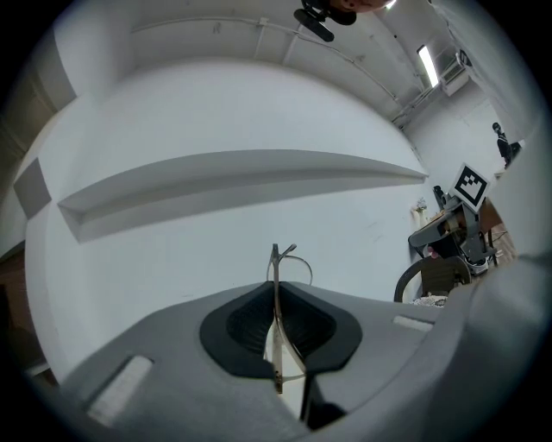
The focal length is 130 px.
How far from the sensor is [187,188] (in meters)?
0.494

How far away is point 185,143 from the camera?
1.214 ft

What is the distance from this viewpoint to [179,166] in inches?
15.29

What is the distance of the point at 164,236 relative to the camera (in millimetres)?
413

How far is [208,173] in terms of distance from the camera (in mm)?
493

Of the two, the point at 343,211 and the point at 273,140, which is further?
the point at 343,211

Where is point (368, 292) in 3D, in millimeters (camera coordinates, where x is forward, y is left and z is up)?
(622, -556, -437)

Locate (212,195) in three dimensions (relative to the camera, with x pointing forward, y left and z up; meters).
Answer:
(0.522, 0.271, 0.102)

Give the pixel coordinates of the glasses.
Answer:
(278, 286)

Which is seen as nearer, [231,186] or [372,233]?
[231,186]

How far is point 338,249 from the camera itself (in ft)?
2.086

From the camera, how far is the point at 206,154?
15.41 inches

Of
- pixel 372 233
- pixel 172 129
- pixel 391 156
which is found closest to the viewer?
pixel 172 129

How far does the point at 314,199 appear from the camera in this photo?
0.685 metres

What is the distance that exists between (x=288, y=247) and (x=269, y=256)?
9.5 cm

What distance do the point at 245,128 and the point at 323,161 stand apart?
1.487 ft

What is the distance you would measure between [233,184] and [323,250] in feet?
1.735

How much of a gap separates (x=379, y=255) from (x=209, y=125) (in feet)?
3.914
